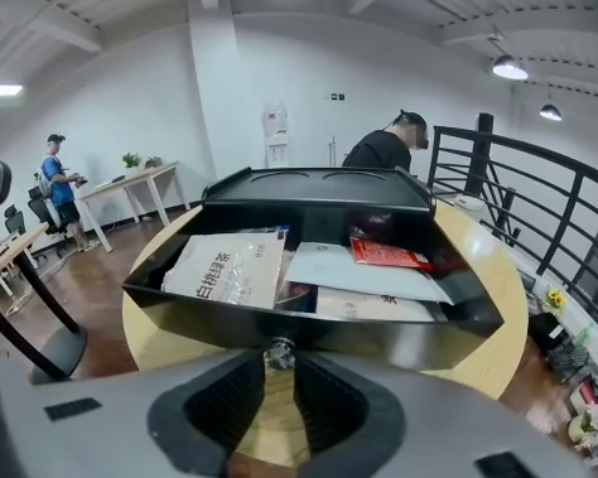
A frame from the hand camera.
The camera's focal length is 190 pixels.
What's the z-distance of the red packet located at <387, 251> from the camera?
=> 0.17m.
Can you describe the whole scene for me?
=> A gripper points at an open black container holding several flat packets, set on a wooden table in a white-walled room. Two people wearing caps are in the background, one on the left near a table and one behind the container. There is a black railing on the right and lamps hang from the ceiling.
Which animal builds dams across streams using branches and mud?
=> The beaver
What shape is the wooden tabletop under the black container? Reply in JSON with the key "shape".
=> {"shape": "round"}
